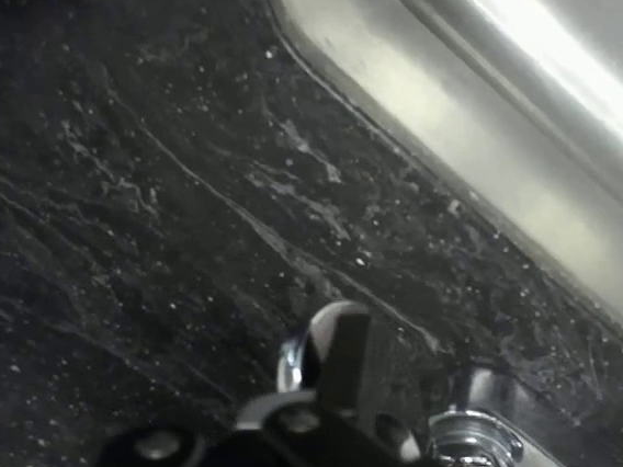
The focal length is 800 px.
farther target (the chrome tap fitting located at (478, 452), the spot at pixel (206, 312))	spot at pixel (206, 312)
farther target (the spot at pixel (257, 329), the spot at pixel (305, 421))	spot at pixel (257, 329)
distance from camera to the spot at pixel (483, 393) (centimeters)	25.8
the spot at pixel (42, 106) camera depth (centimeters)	26.9
